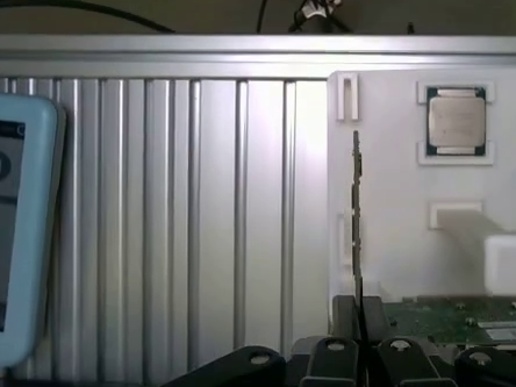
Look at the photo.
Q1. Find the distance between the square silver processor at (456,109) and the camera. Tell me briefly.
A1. The distance from the camera to the square silver processor at (456,109) is 34.5 centimeters.

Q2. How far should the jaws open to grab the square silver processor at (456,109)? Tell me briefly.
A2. To fit around the square silver processor at (456,109), the fingers should spread 4.2 centimeters.

